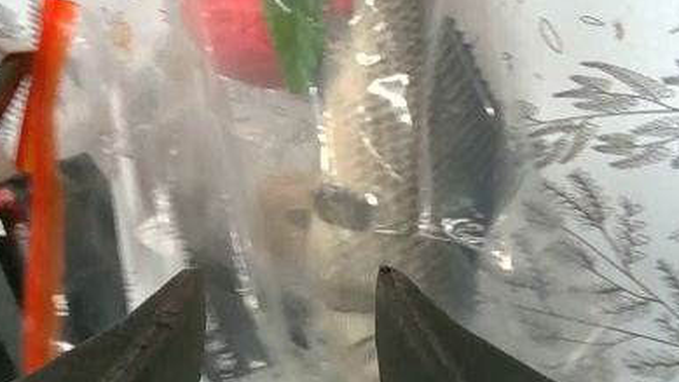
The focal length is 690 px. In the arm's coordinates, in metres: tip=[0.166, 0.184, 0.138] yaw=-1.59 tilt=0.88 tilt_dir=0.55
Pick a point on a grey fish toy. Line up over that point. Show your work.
Grey fish toy: at (412, 163)
Spot straight below the gripper: (480, 202)
Gap right in the picture: about -0.010 m
Gap up in the picture: about 0.018 m
Picture right, in the arm's axes = (cos(yaw), sin(yaw)) = (cos(-1.59), sin(-1.59)) = (-0.019, -1.000)
Picture up, in the arm's axes = (-sin(yaw), cos(yaw)) = (1.000, -0.019)
Move = gap right * picture right + gap up * picture up = -0.010 * (-0.019, -1.000) + 0.018 * (1.000, -0.019) = (0.018, 0.010) m
Goal = tip + move = (0.166, 0.184) + (0.018, 0.010) = (0.184, 0.194) m
Distance to move = sqrt(0.018^2 + 0.010^2) = 0.021 m
Lined up to begin with (within 0.02 m)? 0.021 >= 0.02, so no
